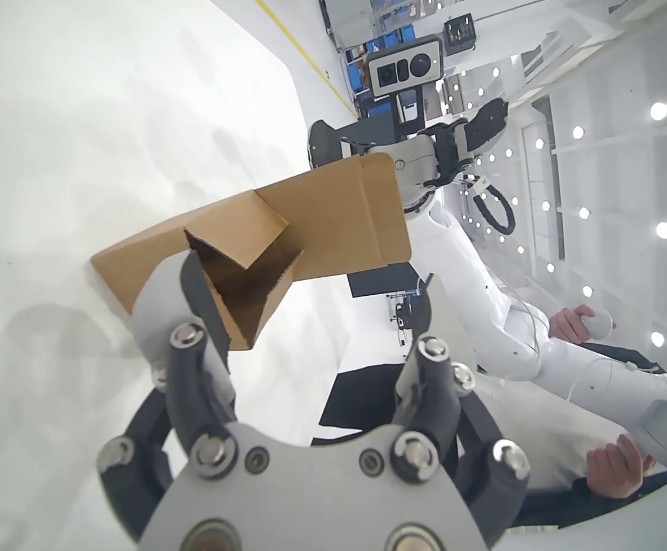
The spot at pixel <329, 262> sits 0.21 m from the camera.
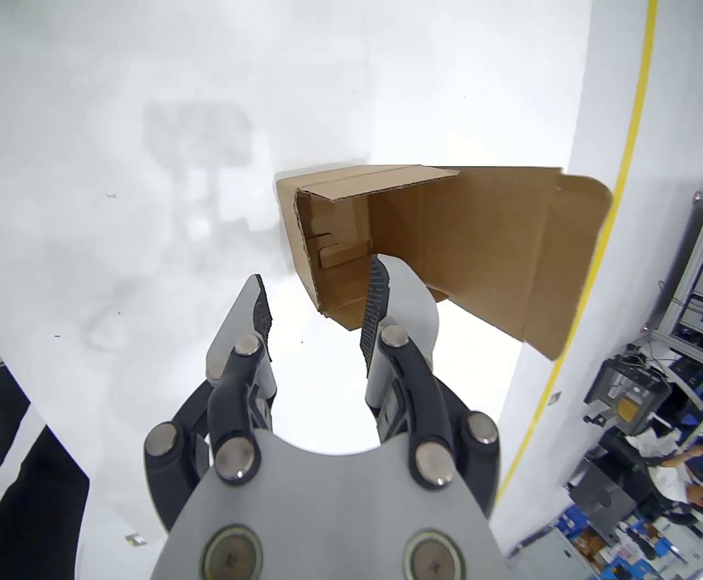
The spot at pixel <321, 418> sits 0.34 m from the camera.
